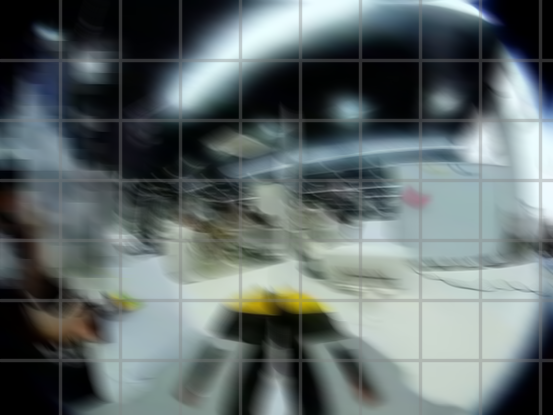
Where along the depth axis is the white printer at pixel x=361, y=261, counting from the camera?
66.1 cm
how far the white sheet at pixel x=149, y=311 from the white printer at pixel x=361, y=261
72.6 cm
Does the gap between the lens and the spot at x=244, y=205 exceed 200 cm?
yes
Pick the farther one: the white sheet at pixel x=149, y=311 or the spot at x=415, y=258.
the spot at x=415, y=258
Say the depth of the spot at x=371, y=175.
450.3 cm
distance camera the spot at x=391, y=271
59.6 cm
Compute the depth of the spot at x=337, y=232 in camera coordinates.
227.9 cm
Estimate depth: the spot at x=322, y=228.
236.2 cm
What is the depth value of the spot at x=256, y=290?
64.8 cm
